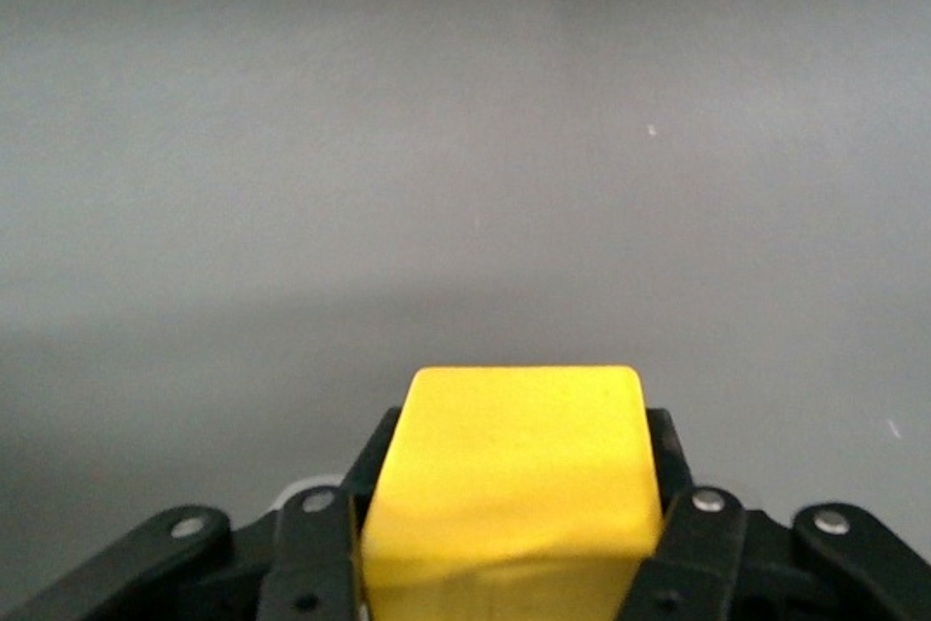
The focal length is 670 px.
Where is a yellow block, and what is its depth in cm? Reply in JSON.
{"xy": [516, 507], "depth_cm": 10.9}
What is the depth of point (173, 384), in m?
0.48
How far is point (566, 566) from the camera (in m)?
0.10
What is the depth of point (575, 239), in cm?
44.6
